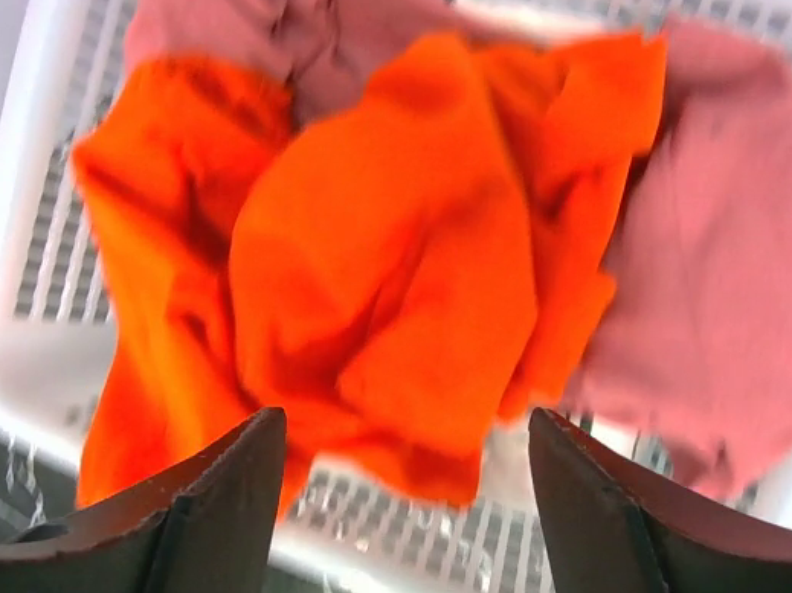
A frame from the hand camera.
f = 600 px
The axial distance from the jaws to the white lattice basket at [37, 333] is 0.11 m.
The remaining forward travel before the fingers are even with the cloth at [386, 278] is 0.08 m.
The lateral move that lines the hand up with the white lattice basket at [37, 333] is 0.18 m to the left.
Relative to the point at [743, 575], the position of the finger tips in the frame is higher.
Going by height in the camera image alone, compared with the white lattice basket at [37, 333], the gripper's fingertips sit lower.
